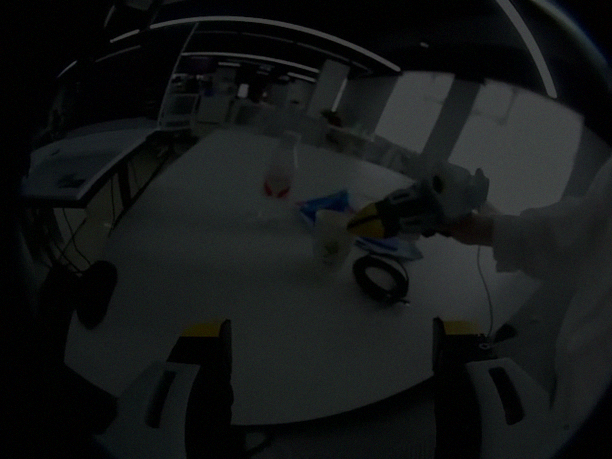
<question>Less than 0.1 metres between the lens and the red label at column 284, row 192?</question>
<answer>no</answer>
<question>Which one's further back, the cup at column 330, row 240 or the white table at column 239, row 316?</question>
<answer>My answer is the cup.</answer>
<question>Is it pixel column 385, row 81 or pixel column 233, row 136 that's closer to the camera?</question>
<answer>Pixel column 233, row 136 is closer to the camera.</answer>
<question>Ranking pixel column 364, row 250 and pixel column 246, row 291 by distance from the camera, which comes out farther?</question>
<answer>Pixel column 364, row 250, I'd say.</answer>
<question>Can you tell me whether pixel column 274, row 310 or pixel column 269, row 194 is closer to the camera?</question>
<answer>Closer: pixel column 274, row 310</answer>
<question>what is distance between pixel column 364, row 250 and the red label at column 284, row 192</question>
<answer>It comes to 0.203 metres.</answer>
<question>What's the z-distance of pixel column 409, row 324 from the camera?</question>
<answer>About 0.291 metres.</answer>
